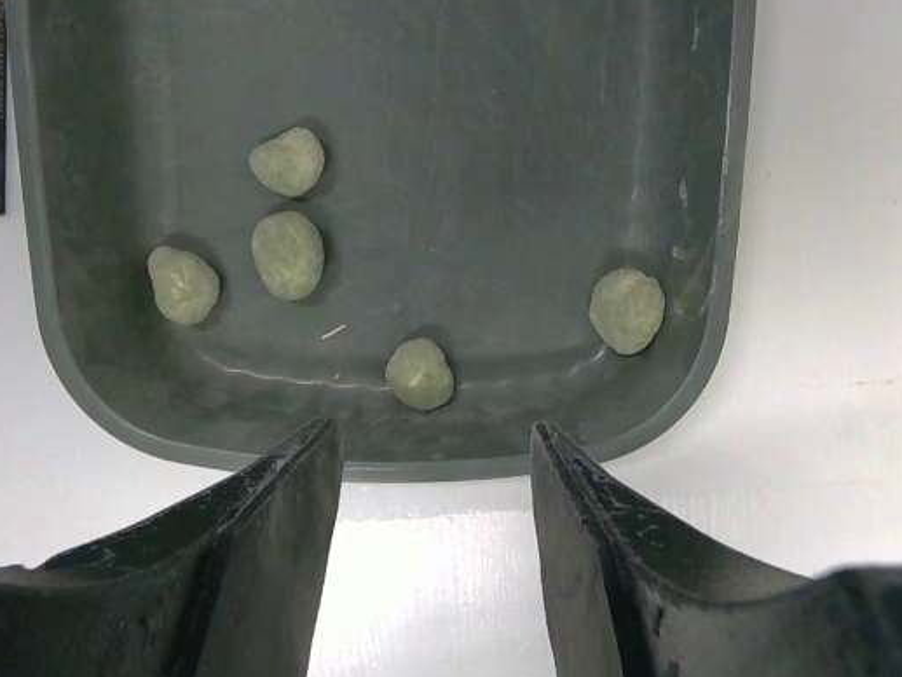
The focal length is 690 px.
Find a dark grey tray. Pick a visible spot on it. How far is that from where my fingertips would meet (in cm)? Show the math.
Where the fingertips would meet: at (467, 440), depth ≈ 14.9 cm
Dark grey tray: at (524, 96), depth ≈ 29.8 cm
Forward = object depth - fingertip depth = 29.8 - 14.9 = 14.9 cm
Right of the fingertips ≈ 2.6 cm
Down from the fingertips ≈ -13.1 cm
Total distance = sqrt(forward^2 + right^2 + down^2) = sqrt(14.9^2 + 2.6^2 + (-13.1)^2) = 20.0 cm
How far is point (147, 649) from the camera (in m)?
0.032
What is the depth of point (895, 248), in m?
0.310
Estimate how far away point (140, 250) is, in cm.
29.4
